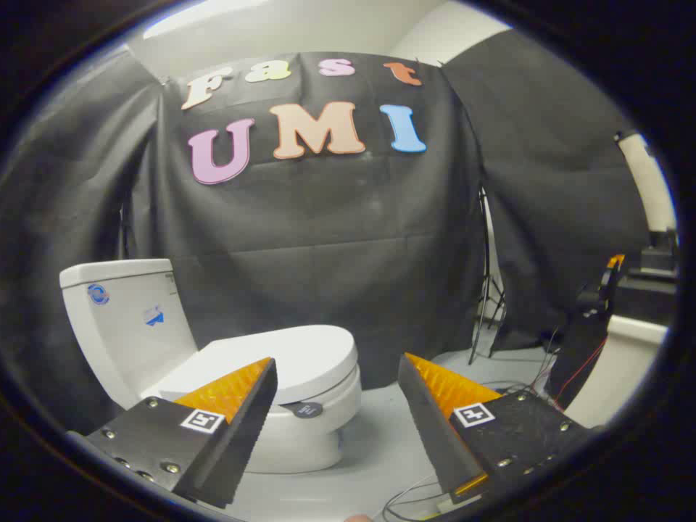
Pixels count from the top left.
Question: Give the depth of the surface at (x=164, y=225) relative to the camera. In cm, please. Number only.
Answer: 74

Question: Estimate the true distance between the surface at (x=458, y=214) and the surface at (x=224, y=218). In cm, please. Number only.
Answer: 90

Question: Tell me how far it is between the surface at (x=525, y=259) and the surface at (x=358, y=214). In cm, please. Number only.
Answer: 78

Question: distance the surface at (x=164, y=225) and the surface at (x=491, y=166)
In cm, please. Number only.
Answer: 143

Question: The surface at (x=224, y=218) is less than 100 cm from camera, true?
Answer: yep

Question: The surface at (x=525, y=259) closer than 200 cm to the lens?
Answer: yep

